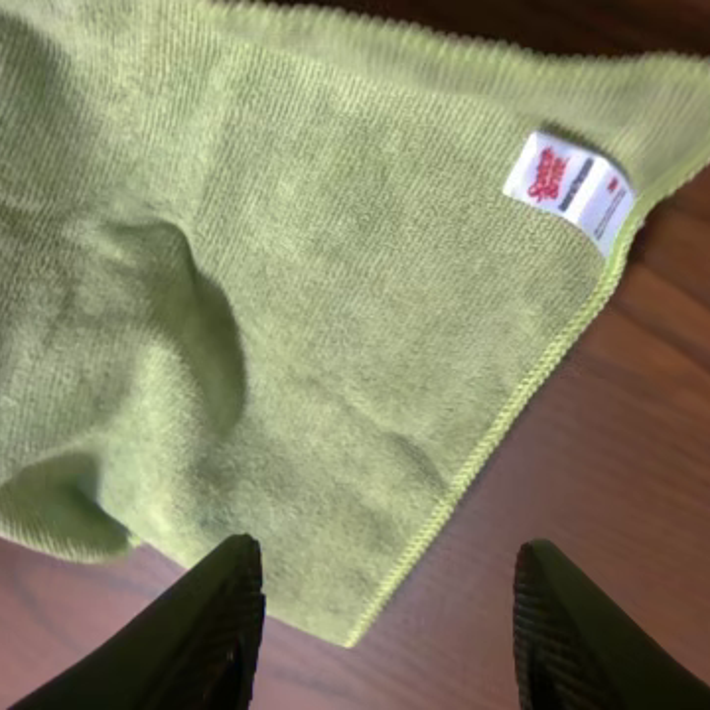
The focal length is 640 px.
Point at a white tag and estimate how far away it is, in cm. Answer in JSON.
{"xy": [565, 180], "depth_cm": 18.1}
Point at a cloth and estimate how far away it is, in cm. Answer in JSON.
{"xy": [202, 312], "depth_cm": 21.6}
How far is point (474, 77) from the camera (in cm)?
17.7
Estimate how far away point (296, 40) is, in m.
0.188
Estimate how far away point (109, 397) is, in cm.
21.9
